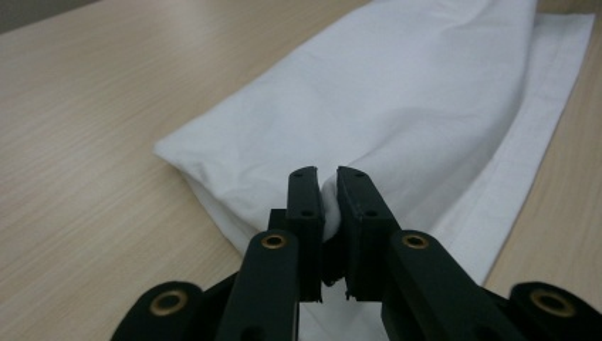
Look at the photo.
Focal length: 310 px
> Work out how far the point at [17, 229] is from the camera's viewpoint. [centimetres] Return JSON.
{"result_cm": 17.1}
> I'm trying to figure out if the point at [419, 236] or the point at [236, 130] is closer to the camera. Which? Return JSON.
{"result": "point at [419, 236]"}
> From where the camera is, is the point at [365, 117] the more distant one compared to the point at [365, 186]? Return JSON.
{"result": true}
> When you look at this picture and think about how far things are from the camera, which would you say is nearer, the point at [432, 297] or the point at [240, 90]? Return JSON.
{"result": "point at [432, 297]"}
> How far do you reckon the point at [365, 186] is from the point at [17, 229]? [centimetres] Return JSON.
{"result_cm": 19.6}
